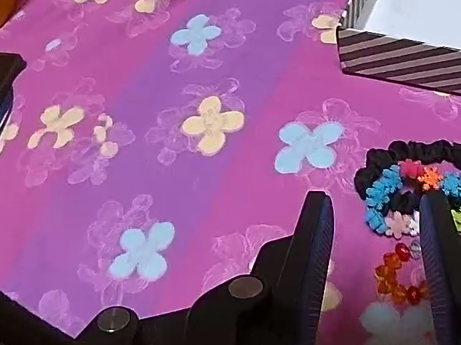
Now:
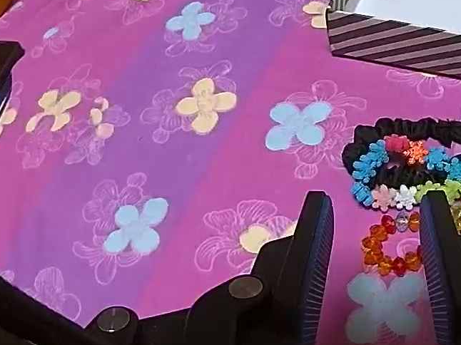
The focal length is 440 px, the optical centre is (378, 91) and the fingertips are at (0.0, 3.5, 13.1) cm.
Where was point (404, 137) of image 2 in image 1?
[418, 162]
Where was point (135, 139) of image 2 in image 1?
[140, 159]
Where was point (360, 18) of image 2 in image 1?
[372, 36]
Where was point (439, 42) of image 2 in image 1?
[453, 61]
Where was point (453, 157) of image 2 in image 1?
out of view
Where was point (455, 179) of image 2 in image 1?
out of view
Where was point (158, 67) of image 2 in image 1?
[162, 83]
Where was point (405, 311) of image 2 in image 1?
[420, 340]
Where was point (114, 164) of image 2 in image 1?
[119, 185]
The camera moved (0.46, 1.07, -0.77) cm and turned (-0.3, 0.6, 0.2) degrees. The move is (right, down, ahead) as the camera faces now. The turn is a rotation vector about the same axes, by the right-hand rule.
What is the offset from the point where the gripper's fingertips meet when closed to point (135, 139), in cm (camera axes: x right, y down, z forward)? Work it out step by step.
Same point in image 1: (140, 159)
Lens distortion: too large to triangulate
Depth by eye ≈ 24.3 cm
Right of the camera ≈ -15.2 cm
Down from the camera ≈ 3.0 cm
From the fingertips = (right, down, depth) − fingertips = (-15.2, 3.0, 24.3) − (0.0, 3.5, 13.1) = (-15.2, -0.5, 11.2) cm
Would the fingertips close on that exact spot? no
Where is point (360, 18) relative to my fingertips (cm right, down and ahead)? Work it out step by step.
Same point in image 1: (372, 36)
Lens distortion: small
Corrected for the turn = (372, 36) rotated by (0.3, -0.6, -0.2) degrees = (367, 34)
Shift in y = 34 − 18 = 16 px
Pixels from centre = 34 − 91 = -57 px
Depth = (focal length × move down − pixels from centre × move ahead) ÷ shift = (440 × 1.07 − (-57) × (-0.77)) ÷ 16 = (470.8 − 43.89) ÷ 16 = 426.91 ÷ 16 = 26.7 cm
Right of the camera = (x − centre x) × depth ÷ focal length = (360 − 378) × 26.7 ÷ 440 = -1.1 cm
Down from the camera = (y − centre y) × depth ÷ focal length = (18 − 91) × 26.7 ÷ 440 = -4.4 cm
From the fingertips = (right, down, depth) − fingertips = (-1.1, -4.4, 26.7) − (0.0, 3.5, 13.1) = (-1.1, -7.9, 13.6) cm
Would the fingertips close on that exact spot? no
